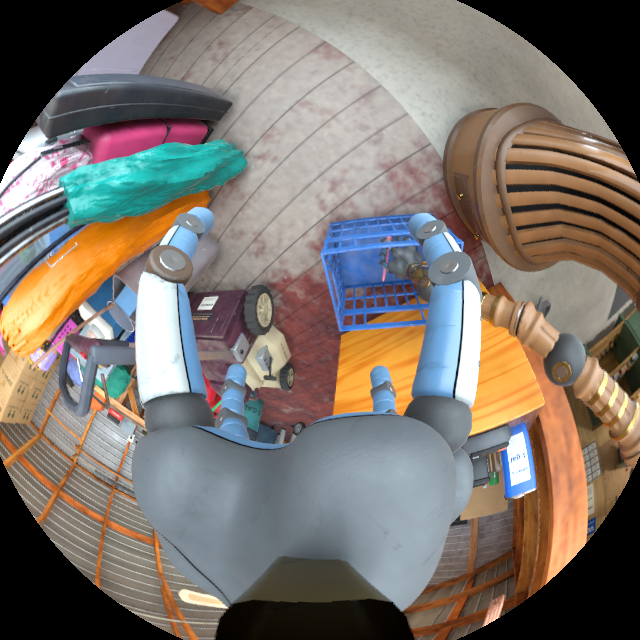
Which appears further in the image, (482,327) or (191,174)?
(482,327)

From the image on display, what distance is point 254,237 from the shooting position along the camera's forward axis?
86.8cm

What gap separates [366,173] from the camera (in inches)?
24.56

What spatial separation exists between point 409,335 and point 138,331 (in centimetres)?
89.4

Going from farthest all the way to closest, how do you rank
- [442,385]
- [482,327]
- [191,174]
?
[482,327]
[191,174]
[442,385]

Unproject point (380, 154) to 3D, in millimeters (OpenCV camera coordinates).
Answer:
(216, -590, 563)

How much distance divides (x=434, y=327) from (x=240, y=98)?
0.973 metres

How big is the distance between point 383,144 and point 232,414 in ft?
2.783

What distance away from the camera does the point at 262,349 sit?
43.37 inches

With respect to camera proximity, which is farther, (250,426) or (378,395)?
(250,426)

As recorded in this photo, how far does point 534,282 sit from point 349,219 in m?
1.123

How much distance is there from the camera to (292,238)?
0.855 meters

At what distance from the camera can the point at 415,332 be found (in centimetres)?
81.3

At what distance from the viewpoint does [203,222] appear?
4.15 inches

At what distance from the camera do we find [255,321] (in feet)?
2.962

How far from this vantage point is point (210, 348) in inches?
34.37

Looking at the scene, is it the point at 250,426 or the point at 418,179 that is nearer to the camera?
the point at 418,179

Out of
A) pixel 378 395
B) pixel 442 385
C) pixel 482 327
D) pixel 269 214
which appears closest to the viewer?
pixel 442 385

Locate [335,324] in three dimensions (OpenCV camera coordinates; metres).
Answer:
(0.087, 0.025, 1.177)

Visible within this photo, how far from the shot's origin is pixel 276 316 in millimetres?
1198

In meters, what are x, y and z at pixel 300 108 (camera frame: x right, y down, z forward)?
(-0.069, -0.746, 0.467)

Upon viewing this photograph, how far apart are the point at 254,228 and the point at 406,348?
827mm

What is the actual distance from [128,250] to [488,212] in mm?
1038
